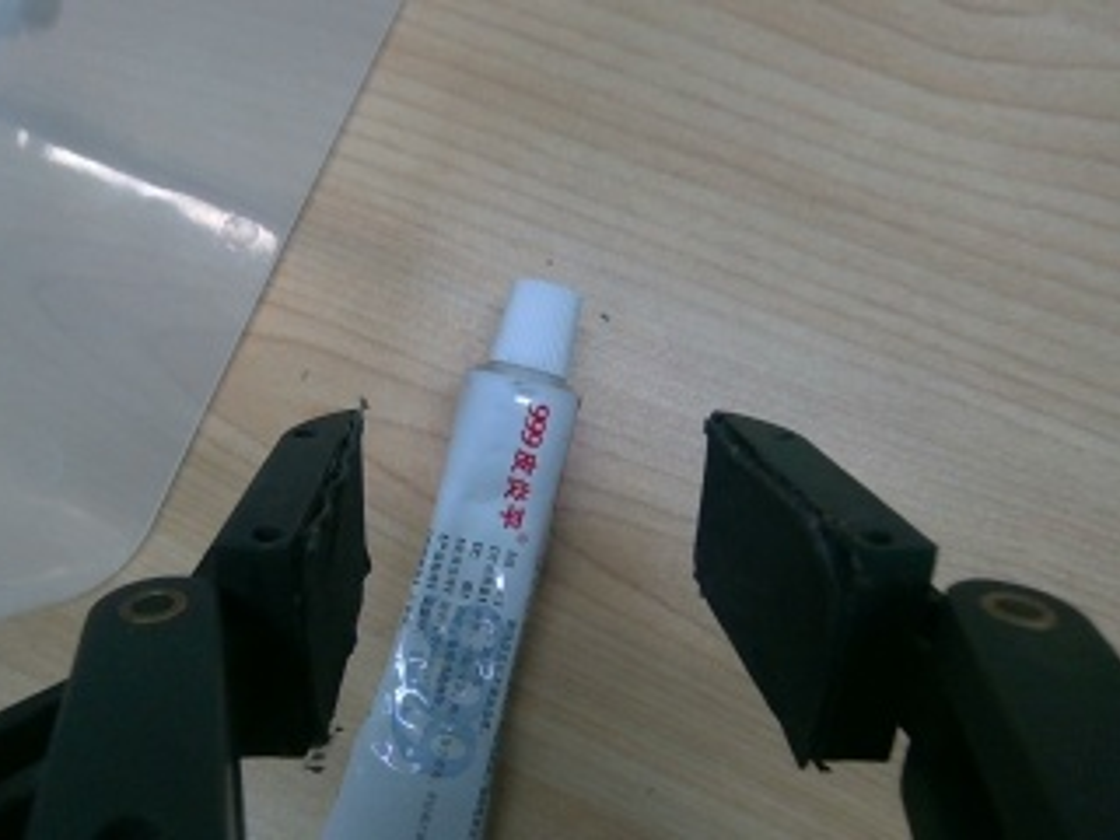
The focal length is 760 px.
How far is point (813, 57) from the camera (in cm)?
15.4
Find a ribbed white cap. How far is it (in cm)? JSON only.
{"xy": [537, 323], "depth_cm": 14.2}
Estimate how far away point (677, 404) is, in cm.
14.9
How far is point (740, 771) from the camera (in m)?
0.141
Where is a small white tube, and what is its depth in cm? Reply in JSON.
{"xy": [414, 792], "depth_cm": 12.5}
